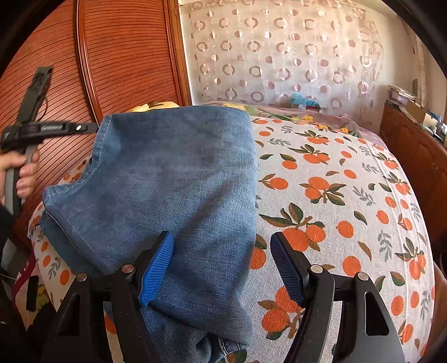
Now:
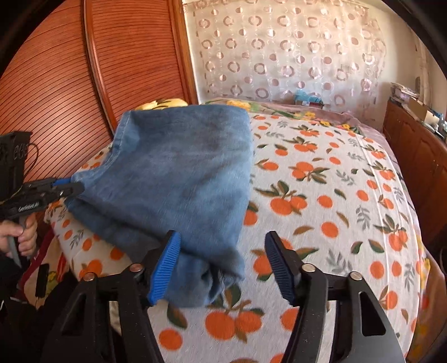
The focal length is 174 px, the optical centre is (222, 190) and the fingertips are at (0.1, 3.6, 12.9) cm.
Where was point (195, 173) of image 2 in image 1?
[184, 199]
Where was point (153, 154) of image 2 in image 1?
[135, 168]
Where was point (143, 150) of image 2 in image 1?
[124, 161]
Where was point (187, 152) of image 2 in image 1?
[175, 167]
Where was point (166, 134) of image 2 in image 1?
[151, 141]
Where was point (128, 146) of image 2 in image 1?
[108, 156]
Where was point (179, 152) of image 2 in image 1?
[166, 167]
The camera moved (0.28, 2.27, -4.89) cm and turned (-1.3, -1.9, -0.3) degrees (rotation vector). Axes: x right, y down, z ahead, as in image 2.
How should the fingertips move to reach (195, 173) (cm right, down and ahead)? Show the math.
In image 1: (184, 199)
Lens distortion: small
With the camera's turn undone = (184, 199) rotated by (1.3, 1.9, 0.3) degrees = (190, 195)
Parallax in y = 195 − 173 = 22 px
Pixels from centre = 195 − 190 = 5 px
Depth = (focal length × move down − pixels from centre × move ahead) / parallax = (174 × 2.27 − 5 × (-4.89)) / 22 = (394.98 − (-24.45)) / 22 = 419.43 / 22 = 19.1 cm
Right of the camera = (x − centre x) × depth / focal length = (195 − 222) × 19.1 / 174 = -3.0 cm
Down from the camera = (y − centre y) × depth / focal length = (173 − 190) × 19.1 / 174 = -1.9 cm
From the fingertips = (right, down, depth) − fingertips = (-3.0, -1.9, 19.1) − (0.1, 3.6, 12.9) = (-3.1, -5.5, 6.2) cm
Would the fingertips close on that exact spot? no
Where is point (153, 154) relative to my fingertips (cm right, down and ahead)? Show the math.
In image 1: (135, 168)
Lens distortion: too large to triangulate
Depth ≈ 25.1 cm
Right of the camera ≈ -10.6 cm
Down from the camera ≈ -5.6 cm
From the fingertips = (right, down, depth) − fingertips = (-10.6, -5.6, 25.1) − (0.1, 3.6, 12.9) = (-10.7, -9.2, 12.2) cm
Would the fingertips close on that exact spot? no
